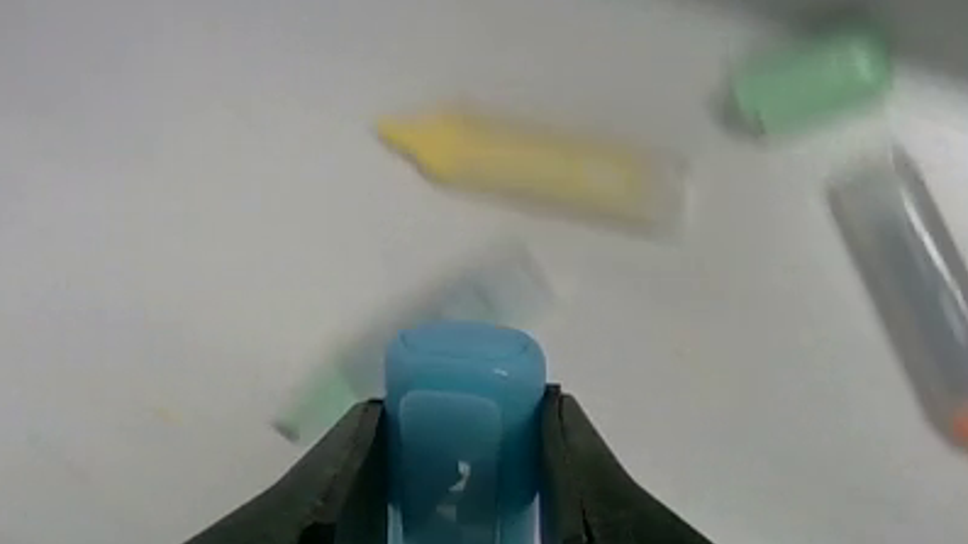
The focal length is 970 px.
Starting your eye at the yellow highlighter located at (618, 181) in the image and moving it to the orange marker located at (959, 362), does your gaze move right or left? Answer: Right.
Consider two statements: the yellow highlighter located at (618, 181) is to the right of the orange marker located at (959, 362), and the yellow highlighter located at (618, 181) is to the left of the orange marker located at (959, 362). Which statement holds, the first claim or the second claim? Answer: The second claim.
